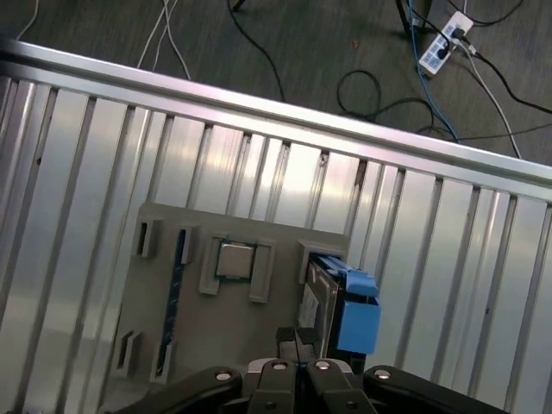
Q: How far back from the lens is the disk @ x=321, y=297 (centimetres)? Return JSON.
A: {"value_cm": 22.1}
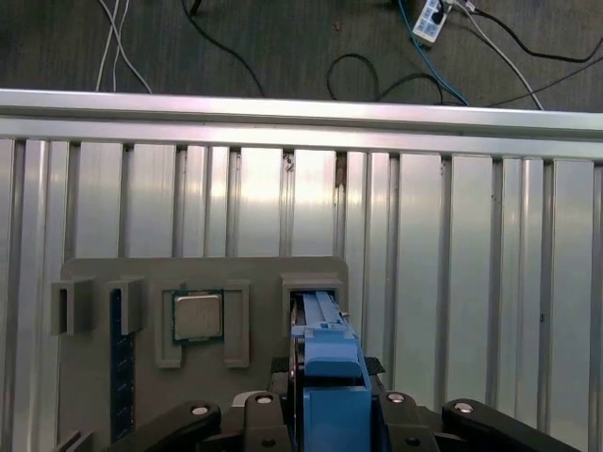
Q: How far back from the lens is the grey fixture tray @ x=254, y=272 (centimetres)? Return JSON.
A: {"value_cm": 26.8}
